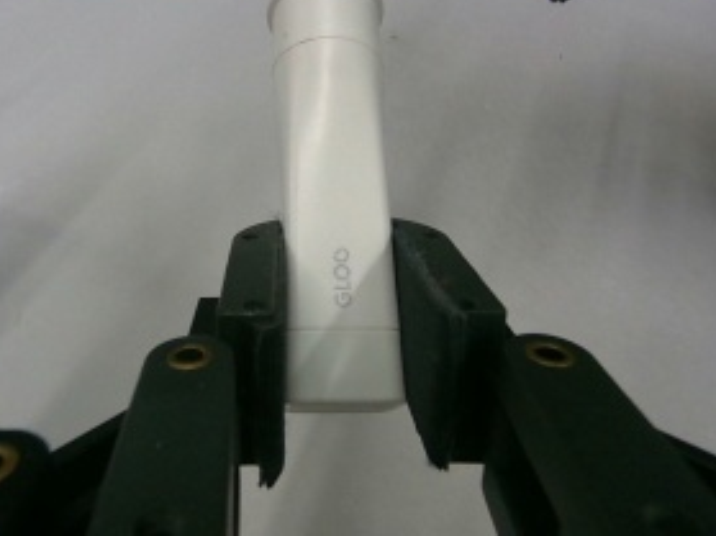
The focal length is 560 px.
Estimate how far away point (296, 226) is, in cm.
8.6
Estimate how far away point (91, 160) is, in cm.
20.7
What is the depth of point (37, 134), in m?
0.213
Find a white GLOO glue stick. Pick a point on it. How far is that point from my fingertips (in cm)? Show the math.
Where the fingertips would meet: pixel (340, 260), depth ≈ 11.2 cm
White GLOO glue stick: pixel (345, 370), depth ≈ 7.8 cm
Forward = object depth − fingertip depth = 7.8 − 11.2 = -3.4 cm
Right of the fingertips ≈ -0.3 cm
Down from the fingertips ≈ 1.3 cm
Straight-line distance = √(forward² + right² + down²) = √((-3.4)² + (-0.3)² + 1.3²) = 3.7 cm
